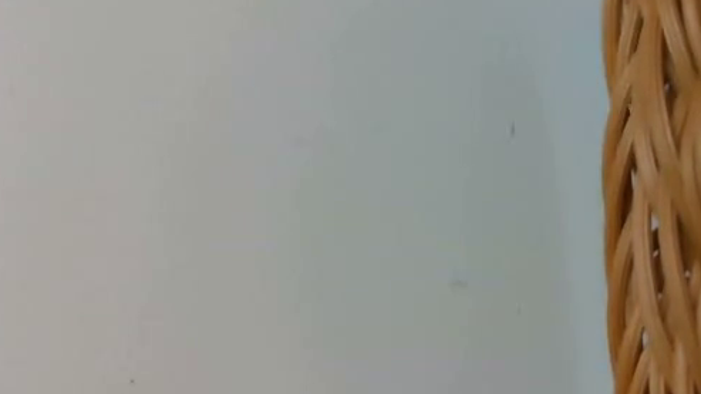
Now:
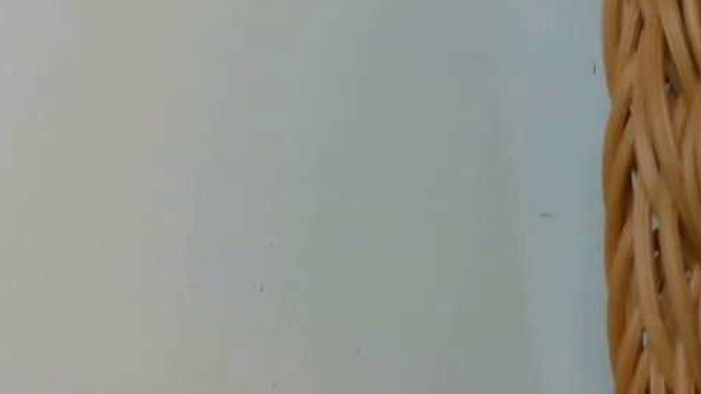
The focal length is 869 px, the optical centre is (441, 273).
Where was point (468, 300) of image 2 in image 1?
[370, 371]
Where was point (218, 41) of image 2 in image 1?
[91, 123]
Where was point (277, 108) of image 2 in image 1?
[156, 186]
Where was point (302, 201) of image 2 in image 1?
[181, 280]
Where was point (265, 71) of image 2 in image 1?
[142, 149]
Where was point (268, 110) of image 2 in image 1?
[145, 188]
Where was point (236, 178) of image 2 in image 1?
[108, 262]
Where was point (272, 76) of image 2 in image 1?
[150, 153]
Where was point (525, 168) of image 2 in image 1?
[439, 226]
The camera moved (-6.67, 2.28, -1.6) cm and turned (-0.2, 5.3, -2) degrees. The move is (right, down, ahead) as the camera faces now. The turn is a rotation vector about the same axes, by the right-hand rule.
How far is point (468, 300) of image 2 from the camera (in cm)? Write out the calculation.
Same point in image 1: (370, 371)
Lens distortion: small
Without the rotation = (370, 371) rotated by (0.2, -5.3, 2) degrees = (285, 365)
Parallax in x = 285 - 468 = -183 px
Pixels from centre = 285 - 441 = -156 px
Depth = (focal length * move right - pixels from centre * move ahead) / parallax = (869 * (-6.67) - (-156) * (-1.6)) / (-183) = (-5796.23 - 249.6) / (-183) = -6045.83 / (-183) = 33.0 cm
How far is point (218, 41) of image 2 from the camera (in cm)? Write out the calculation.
Same point in image 1: (91, 123)
Lens distortion: small
Without the rotation = (91, 123) rotated by (0.2, -5.3, 2) degrees = (-1, 99)
Parallax in x = -1 - 218 = -219 px
Pixels from centre = -1 - 441 = -442 px
Depth = (focal length * move right - pixels from centre * move ahead) / parallax = (869 * (-6.67) - (-442) * (-1.6)) / (-219) = (-5796.23 - 707.2) / (-219) = -6503.43 / (-219) = 29.7 cm
